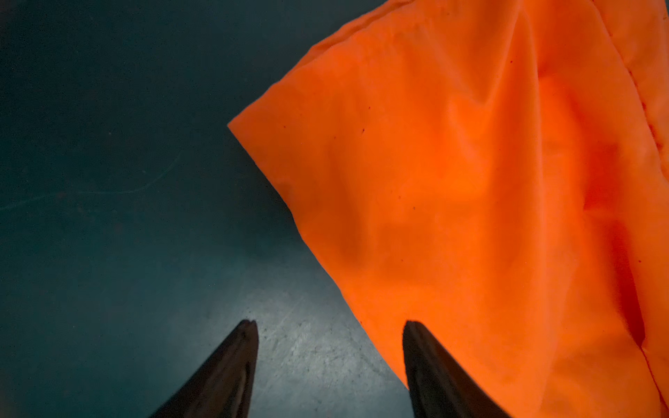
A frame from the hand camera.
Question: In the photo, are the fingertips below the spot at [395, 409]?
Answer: no

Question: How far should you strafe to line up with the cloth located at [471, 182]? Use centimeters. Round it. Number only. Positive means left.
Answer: -10

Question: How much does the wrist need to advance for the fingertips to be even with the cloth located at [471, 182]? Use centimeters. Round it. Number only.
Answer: 9

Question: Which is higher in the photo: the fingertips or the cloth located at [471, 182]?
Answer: the cloth located at [471, 182]

